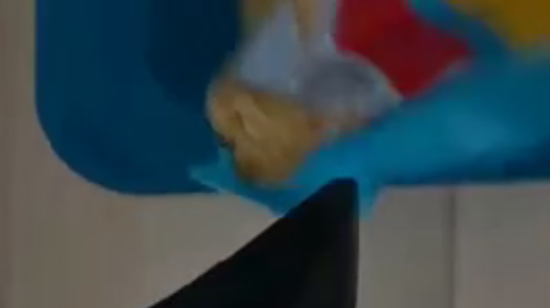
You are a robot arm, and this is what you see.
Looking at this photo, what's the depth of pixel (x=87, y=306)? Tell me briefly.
21.1 cm from the camera.
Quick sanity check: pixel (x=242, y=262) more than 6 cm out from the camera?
Yes.
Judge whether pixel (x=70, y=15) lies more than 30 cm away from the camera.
No.
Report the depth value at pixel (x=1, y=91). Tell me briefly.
Roughly 20.1 cm from the viewpoint.
